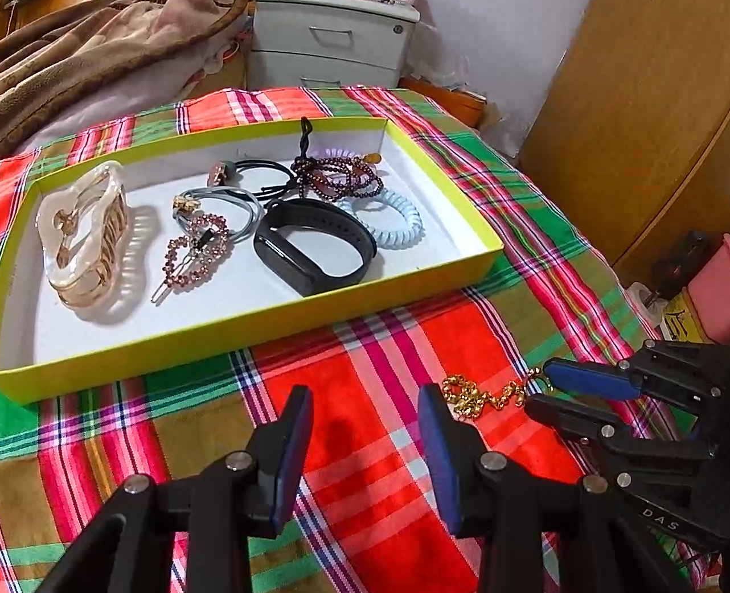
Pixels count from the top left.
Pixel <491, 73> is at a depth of 1069 mm.
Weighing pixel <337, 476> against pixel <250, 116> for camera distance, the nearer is pixel <337, 476>.
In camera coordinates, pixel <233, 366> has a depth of 147 mm.
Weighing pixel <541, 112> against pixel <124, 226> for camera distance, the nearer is pixel <124, 226>.
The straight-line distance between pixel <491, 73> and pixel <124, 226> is 1359 mm.
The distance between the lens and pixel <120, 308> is 148 mm.
